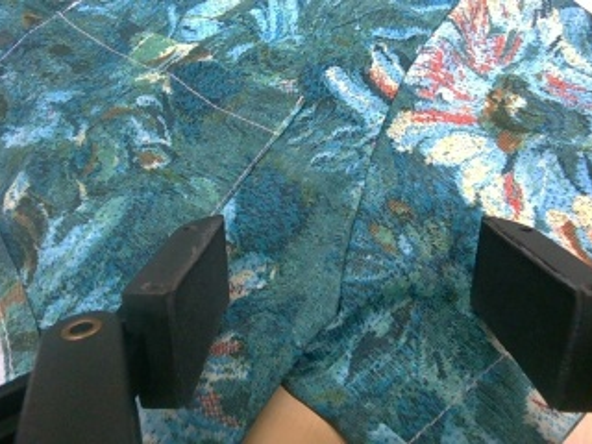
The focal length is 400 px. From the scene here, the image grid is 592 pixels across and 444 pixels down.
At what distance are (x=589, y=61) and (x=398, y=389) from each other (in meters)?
0.139

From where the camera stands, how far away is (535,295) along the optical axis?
0.073 metres

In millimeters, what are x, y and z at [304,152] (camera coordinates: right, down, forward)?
(3, -22, 129)

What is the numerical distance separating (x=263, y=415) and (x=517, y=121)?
118mm

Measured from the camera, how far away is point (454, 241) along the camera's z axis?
0.343 feet

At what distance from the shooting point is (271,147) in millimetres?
132

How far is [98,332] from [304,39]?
13.9cm

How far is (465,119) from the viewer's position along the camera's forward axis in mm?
132

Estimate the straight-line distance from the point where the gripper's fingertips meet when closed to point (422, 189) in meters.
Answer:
0.027

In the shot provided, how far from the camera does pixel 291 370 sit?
9.6cm

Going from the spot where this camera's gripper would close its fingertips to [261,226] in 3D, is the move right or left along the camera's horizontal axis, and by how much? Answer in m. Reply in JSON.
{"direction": "left", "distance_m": 0.024}

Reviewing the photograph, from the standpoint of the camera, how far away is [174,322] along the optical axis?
67 mm

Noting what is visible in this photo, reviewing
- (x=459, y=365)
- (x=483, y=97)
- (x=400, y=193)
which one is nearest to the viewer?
(x=459, y=365)

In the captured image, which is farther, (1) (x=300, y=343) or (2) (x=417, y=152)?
(2) (x=417, y=152)

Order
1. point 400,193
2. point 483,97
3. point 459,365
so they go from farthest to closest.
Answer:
point 483,97 > point 400,193 > point 459,365

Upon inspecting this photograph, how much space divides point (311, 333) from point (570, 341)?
5.3cm

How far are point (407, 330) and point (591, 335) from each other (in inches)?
1.58

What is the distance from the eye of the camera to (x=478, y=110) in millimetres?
134

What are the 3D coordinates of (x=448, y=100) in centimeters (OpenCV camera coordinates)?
(5.3, -4.2, 13.7)

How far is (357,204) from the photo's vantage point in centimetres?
11.4

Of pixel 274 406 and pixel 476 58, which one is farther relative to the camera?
pixel 476 58

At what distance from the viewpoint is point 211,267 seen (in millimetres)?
85

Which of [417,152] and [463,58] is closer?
[417,152]

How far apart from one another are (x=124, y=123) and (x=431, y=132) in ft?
0.346

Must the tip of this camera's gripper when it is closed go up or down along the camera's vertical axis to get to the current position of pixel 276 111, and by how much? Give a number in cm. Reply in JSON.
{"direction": "up", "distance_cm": 4.5}

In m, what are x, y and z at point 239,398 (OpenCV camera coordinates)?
(-0.013, 0.041, 0.093)

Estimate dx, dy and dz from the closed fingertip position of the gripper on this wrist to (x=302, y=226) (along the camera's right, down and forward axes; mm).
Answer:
(-12, -5, 1)
